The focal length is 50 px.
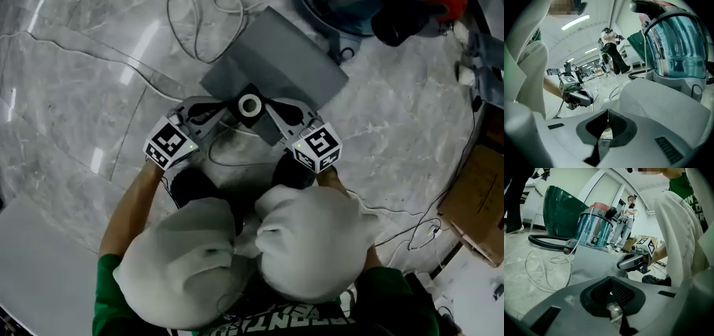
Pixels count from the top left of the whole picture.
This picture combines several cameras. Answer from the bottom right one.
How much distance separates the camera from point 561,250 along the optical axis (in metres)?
0.31

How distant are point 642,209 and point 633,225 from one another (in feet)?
4.16

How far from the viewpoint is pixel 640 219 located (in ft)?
7.08

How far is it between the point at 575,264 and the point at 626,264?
19.1cm

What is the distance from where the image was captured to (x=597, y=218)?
32.5cm

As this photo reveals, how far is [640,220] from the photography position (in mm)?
2167

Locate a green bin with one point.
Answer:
[562,213]

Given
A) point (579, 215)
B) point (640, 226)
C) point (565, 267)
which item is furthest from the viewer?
point (640, 226)

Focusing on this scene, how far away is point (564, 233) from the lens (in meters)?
0.55

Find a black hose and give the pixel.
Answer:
[548, 243]

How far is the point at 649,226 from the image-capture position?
237.7cm

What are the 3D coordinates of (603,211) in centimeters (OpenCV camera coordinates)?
(-4.1, -28.6, 32.3)

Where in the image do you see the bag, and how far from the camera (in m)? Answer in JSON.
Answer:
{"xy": [594, 264], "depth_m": 0.225}

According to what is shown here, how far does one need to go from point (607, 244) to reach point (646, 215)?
9.443ft

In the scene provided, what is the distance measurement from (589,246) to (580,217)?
0.25 metres

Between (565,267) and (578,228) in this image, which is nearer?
(565,267)

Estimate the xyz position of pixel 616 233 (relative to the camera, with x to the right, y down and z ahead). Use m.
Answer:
(0.186, -0.457, 1.293)

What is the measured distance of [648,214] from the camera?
227.0 centimetres

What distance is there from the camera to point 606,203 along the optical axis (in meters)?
1.34

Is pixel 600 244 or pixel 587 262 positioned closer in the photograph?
pixel 587 262
